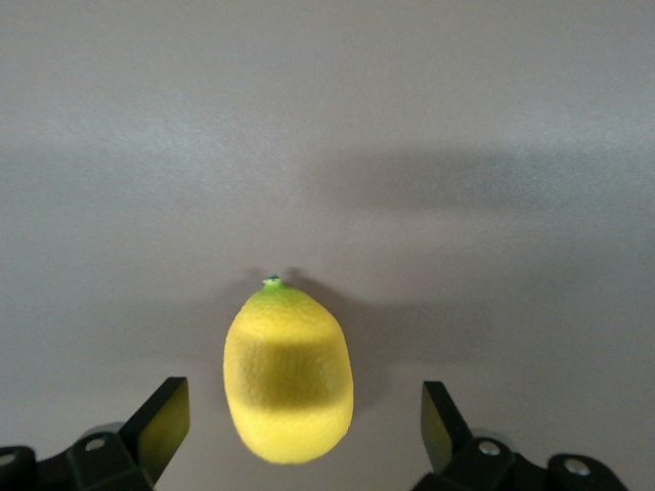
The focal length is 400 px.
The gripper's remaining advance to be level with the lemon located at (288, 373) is 1 centimeter.
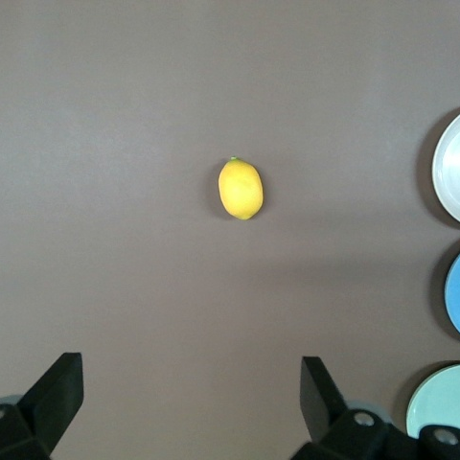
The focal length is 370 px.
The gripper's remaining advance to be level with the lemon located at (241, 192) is 37 centimeters.
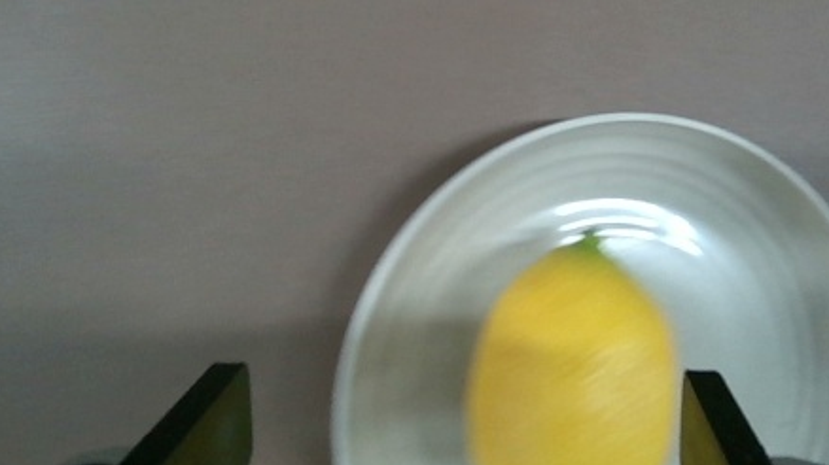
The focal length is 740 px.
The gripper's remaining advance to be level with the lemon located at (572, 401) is 4 centimeters.
